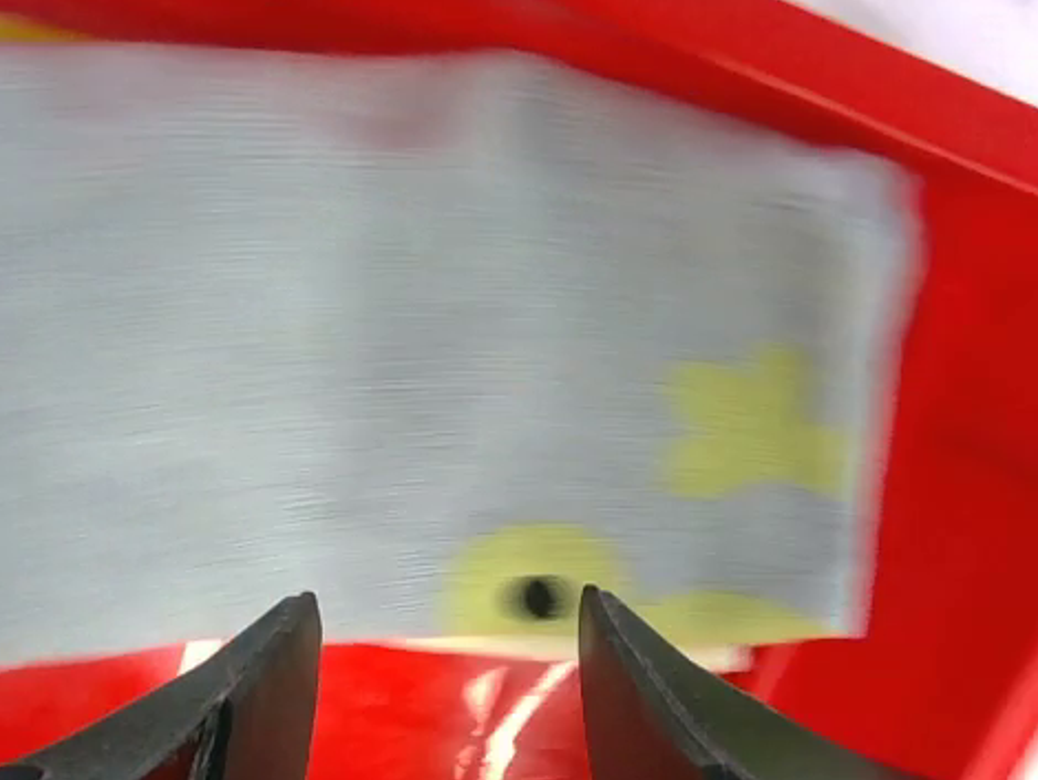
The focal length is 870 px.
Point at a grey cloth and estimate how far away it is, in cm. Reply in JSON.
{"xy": [140, 341], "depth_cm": 17.8}
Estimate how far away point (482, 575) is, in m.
0.208
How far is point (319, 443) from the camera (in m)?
0.194
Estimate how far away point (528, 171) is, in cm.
17.3
